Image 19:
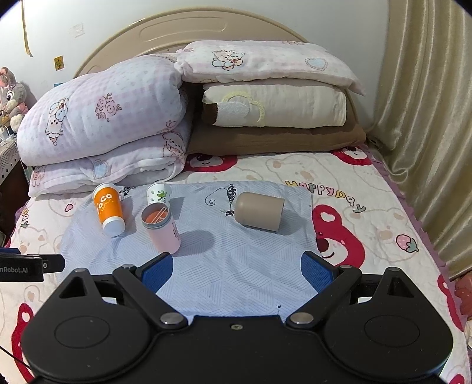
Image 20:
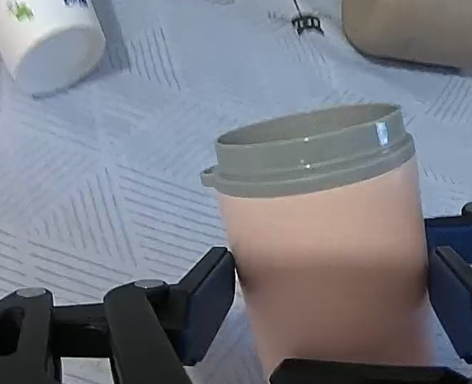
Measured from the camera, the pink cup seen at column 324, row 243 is 13 cm away.
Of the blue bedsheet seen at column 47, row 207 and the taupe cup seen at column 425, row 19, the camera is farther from the taupe cup.
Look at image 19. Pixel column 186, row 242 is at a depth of 48 cm.
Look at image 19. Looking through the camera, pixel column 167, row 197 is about 53 cm away.
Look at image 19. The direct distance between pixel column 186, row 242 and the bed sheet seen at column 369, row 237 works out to 46 cm.
